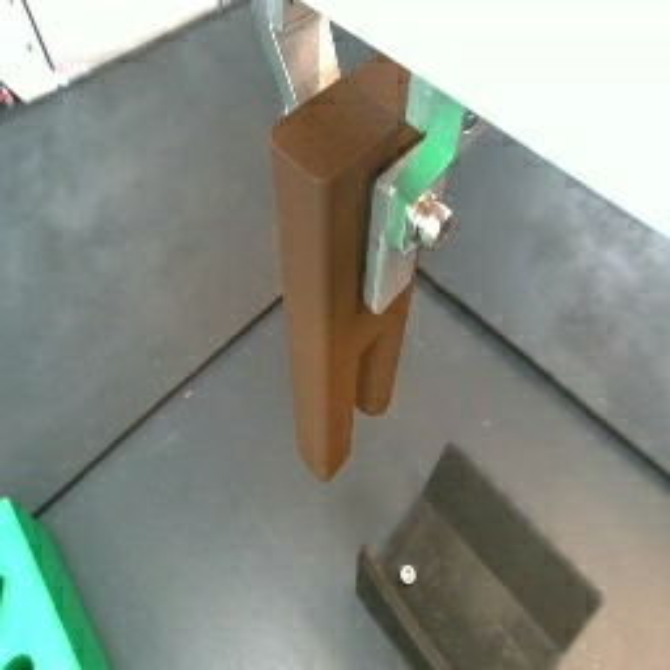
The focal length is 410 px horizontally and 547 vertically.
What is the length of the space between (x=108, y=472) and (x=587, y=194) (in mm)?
455

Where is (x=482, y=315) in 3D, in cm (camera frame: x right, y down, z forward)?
(15.4, -1.7, 40.4)

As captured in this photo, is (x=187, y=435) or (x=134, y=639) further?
(x=187, y=435)

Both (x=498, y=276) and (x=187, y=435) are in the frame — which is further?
(x=498, y=276)

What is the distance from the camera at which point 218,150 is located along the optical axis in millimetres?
394

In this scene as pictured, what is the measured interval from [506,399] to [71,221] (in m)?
0.39

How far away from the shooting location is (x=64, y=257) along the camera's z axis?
13.15 inches

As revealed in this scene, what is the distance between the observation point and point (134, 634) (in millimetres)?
291

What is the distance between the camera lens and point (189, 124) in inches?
14.96

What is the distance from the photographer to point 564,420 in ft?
1.18

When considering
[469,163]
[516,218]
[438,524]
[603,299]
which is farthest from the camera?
[469,163]

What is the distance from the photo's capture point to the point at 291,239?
132mm

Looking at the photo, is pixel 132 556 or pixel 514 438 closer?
pixel 132 556

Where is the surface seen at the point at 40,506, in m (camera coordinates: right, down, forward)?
(-0.233, 0.103, 0.329)

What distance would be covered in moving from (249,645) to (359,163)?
0.27m

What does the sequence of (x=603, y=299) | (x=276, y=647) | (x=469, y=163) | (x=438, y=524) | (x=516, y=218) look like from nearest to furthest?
(x=276, y=647)
(x=438, y=524)
(x=603, y=299)
(x=516, y=218)
(x=469, y=163)

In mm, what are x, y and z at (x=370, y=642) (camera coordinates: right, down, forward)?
(30, 159, 283)

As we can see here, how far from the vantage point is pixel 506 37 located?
73mm

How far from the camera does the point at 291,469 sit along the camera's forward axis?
346 mm

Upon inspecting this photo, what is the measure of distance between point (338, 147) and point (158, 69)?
0.33 metres

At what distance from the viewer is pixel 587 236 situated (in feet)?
1.17

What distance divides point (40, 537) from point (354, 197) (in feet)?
1.05

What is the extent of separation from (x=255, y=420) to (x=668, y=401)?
34.1 cm
